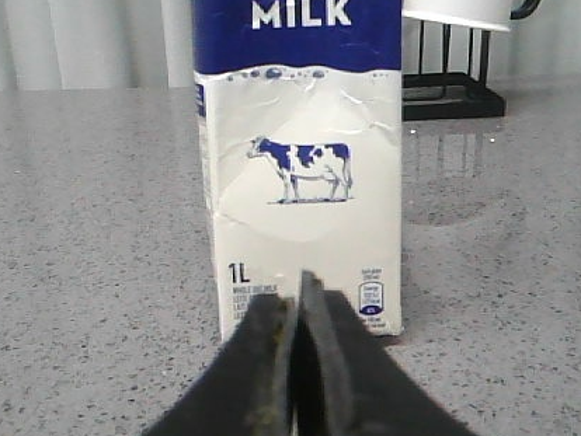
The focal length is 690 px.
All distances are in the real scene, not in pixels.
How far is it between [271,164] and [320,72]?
0.126 ft

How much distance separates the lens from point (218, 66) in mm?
243

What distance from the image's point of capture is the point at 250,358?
0.088 meters

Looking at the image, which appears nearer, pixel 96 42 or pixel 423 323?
pixel 423 323

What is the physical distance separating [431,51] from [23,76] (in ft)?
1.468

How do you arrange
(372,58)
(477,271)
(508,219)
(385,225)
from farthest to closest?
(508,219) → (477,271) → (385,225) → (372,58)

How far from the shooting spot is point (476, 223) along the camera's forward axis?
1.325 ft

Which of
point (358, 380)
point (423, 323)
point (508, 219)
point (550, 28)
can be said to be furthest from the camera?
point (550, 28)

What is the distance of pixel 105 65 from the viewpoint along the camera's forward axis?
2.483 ft

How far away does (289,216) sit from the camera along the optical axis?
0.862 feet

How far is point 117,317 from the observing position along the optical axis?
1.050 ft

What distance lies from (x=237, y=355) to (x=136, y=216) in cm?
35.2

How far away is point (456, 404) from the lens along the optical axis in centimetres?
25.6

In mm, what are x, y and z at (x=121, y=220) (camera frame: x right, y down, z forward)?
(-103, 2, 424)

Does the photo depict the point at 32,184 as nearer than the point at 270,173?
No

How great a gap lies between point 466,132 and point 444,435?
529mm

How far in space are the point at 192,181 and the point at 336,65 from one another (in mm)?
254

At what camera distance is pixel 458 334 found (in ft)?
0.974

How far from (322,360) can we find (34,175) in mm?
464

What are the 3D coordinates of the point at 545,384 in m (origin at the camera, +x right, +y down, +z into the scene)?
(0.096, 0.063, 0.265)

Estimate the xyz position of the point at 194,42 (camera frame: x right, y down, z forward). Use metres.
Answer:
(-0.035, -0.064, 0.250)

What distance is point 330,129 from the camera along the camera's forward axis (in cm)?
25.4
